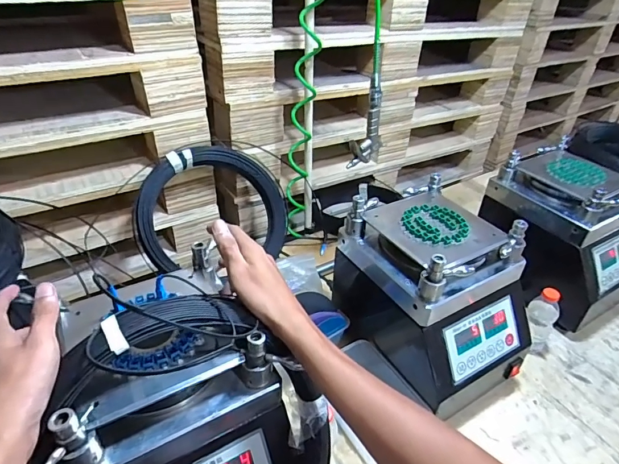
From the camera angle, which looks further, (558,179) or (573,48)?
(573,48)

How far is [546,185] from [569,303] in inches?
10.35

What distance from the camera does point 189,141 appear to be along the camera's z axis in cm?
91.1

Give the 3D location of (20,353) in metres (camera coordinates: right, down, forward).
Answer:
(-0.241, 0.102, 0.338)

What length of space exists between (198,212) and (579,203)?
2.728ft

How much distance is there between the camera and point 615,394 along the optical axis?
2.416 feet

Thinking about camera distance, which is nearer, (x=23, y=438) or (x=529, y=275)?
(x=23, y=438)

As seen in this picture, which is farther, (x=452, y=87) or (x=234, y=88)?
(x=452, y=87)

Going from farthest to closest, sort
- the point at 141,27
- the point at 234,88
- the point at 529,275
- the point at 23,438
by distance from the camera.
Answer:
the point at 529,275 → the point at 234,88 → the point at 141,27 → the point at 23,438

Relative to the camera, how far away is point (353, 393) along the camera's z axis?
1.216 ft

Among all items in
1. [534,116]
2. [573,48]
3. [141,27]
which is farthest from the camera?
[534,116]

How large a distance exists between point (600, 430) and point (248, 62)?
0.97 m

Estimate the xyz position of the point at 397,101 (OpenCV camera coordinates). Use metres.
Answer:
(0.263, -0.390, 1.201)

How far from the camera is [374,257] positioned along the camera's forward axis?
0.64m

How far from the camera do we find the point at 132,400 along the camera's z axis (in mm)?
391

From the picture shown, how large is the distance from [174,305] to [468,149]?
54.41 inches

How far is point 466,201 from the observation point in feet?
4.14

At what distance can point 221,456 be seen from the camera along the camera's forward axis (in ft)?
1.43

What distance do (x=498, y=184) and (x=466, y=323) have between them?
0.39 metres

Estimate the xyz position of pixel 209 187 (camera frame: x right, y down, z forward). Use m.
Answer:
(-0.249, -0.111, 1.003)

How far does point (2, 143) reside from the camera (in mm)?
716

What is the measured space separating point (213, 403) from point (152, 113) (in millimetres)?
632

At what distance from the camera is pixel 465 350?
608 mm
